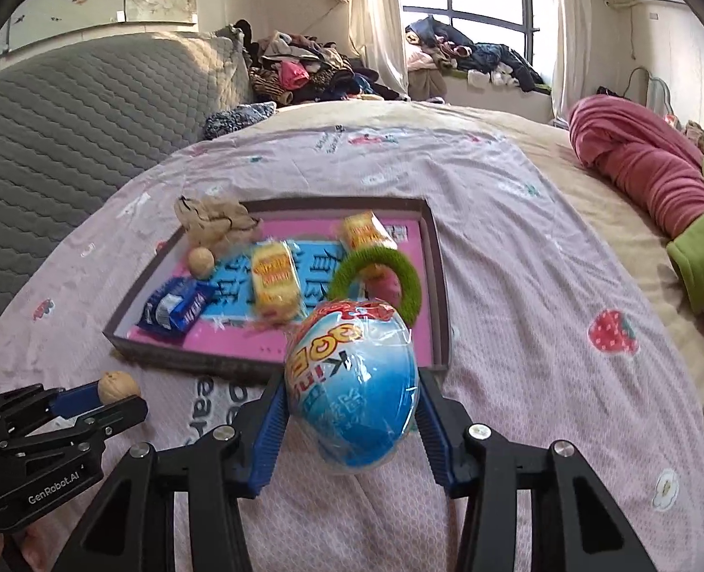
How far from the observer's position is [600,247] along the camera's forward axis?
293mm

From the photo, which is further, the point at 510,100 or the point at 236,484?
the point at 510,100

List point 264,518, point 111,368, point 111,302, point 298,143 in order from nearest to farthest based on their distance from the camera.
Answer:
1. point 264,518
2. point 111,368
3. point 111,302
4. point 298,143

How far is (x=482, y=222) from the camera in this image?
0.337 metres

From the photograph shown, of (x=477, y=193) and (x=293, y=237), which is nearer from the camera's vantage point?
(x=293, y=237)

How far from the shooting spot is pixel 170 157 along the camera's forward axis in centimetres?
68.2

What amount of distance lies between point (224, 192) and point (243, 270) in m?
0.223

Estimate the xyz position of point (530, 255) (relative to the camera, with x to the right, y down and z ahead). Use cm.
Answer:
(19.8, -3.5, 28.5)

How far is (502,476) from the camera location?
51 millimetres

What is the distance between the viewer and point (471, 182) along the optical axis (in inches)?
16.40

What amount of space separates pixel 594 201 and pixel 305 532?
2.147ft

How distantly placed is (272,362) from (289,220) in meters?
0.226

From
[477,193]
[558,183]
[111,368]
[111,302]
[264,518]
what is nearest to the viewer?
[264,518]

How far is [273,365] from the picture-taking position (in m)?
0.181

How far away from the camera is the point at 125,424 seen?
0.124 metres

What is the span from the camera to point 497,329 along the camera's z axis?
0.716ft

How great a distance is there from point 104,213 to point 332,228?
1.744 ft

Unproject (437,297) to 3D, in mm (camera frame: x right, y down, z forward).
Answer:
(68, 9, 231)

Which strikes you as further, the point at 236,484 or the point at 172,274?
the point at 172,274

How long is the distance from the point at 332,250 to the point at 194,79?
3.886ft

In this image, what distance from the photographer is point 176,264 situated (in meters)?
0.315

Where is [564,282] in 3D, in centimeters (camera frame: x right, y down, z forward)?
(21.8, -0.6, 24.9)

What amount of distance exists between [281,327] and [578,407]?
0.787 feet
